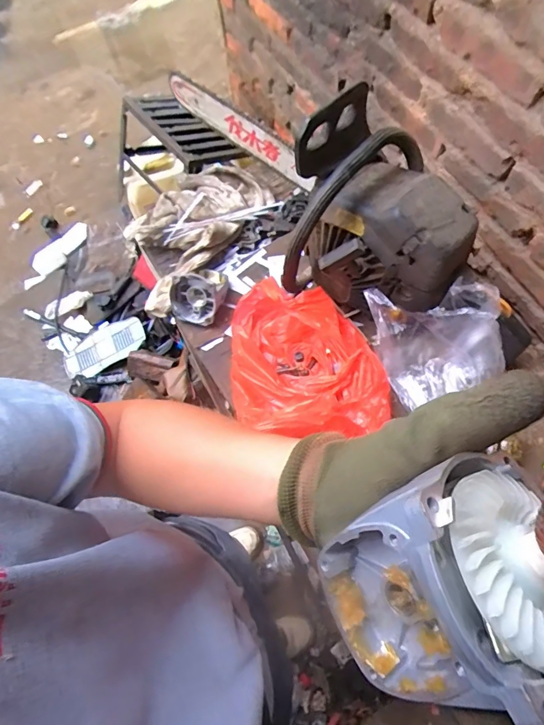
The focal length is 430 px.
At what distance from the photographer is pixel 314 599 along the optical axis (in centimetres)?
123.3

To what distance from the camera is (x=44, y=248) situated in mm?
2100

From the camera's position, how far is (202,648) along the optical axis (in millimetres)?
366

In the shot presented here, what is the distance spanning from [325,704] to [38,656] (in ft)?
4.048

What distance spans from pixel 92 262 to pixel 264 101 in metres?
0.994

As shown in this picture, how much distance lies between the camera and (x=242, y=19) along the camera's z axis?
4.367ft

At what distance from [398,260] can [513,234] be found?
13.31 inches

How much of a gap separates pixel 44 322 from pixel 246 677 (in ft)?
5.925

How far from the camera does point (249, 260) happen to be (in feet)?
2.730

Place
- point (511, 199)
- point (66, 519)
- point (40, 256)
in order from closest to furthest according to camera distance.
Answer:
point (66, 519), point (511, 199), point (40, 256)

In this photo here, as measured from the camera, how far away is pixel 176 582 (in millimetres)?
370

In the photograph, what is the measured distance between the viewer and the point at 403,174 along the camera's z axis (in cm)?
64.1

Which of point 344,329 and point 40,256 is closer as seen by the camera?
point 344,329

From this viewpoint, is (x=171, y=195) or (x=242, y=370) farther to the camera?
(x=171, y=195)

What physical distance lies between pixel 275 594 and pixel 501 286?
1.057m

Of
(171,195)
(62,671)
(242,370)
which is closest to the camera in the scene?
(62,671)

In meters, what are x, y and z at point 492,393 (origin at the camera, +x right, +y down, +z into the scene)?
(0.087, 0.012, 0.169)

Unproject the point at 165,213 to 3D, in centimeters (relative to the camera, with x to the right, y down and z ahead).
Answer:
(-21.4, -29.8, 85.9)

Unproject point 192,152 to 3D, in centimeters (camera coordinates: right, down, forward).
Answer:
(-24.7, -65.6, 134.0)

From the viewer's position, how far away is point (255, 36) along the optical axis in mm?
1271

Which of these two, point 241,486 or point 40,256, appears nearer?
point 241,486

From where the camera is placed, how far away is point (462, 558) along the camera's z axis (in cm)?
14.7

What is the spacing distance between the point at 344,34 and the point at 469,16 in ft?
1.206
